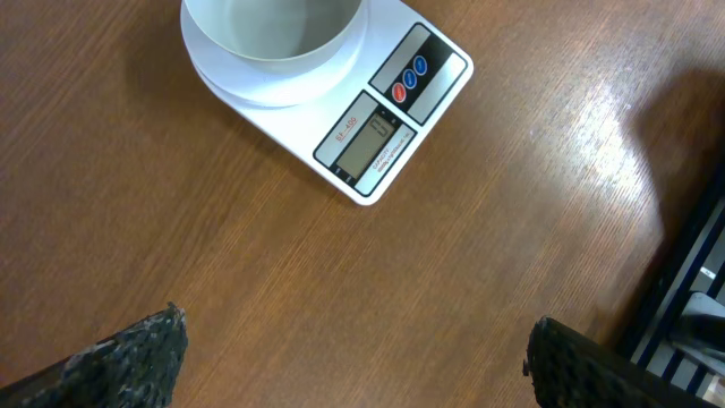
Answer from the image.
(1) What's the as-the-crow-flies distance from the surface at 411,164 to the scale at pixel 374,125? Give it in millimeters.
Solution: 46 mm
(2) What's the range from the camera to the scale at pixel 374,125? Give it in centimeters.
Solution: 29.2 cm
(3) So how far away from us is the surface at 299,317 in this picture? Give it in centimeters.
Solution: 29.3 cm
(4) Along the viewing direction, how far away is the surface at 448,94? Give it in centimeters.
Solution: 30.0 cm
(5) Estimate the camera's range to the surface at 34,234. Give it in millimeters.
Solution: 296 mm
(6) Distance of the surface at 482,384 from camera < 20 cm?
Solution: no
